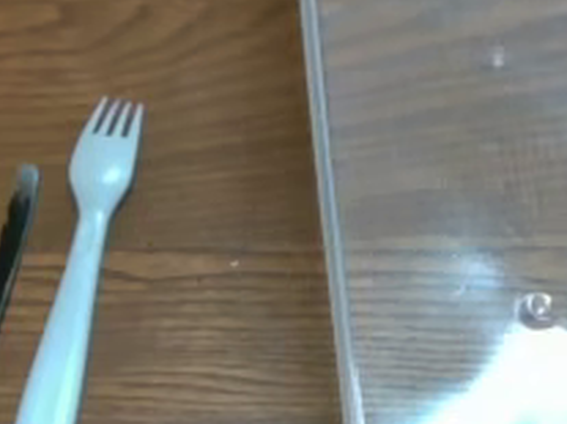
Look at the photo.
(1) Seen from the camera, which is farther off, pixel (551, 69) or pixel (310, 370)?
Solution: pixel (551, 69)
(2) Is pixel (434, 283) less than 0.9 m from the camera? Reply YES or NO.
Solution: YES
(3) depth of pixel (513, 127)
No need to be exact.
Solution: 0.39 m
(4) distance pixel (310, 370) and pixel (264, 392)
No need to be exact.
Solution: 0.02 m
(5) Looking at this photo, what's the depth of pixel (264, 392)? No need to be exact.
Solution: 0.34 m
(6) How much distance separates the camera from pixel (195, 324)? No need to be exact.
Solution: 0.35 m
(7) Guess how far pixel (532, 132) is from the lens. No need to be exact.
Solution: 0.39 m
